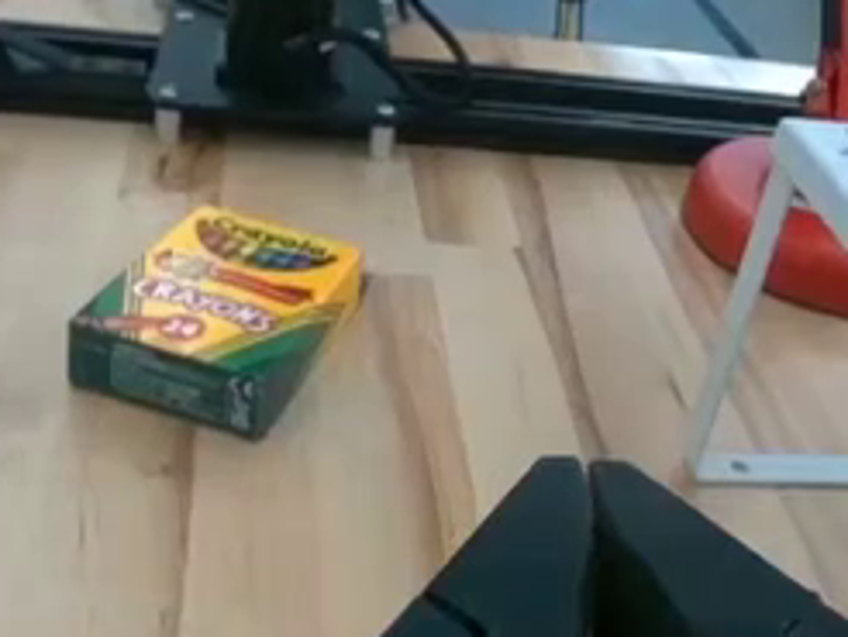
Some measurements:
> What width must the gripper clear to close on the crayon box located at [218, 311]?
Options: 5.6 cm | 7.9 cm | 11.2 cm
7.9 cm
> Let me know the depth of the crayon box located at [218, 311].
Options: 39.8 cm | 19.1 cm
39.8 cm
